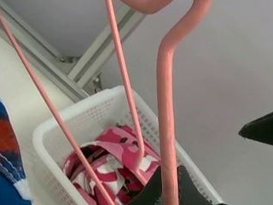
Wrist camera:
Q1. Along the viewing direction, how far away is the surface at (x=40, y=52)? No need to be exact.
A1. ~27 in

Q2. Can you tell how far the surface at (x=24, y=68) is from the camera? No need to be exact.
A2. ~27 in

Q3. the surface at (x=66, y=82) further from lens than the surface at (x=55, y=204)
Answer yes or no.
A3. yes

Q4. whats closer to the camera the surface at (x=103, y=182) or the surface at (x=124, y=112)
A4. the surface at (x=103, y=182)

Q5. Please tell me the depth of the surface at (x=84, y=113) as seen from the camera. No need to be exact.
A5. ~23 in

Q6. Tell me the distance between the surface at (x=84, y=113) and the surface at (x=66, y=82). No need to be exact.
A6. ~5 in

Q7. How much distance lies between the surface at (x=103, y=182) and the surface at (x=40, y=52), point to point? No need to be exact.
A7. ~13 in

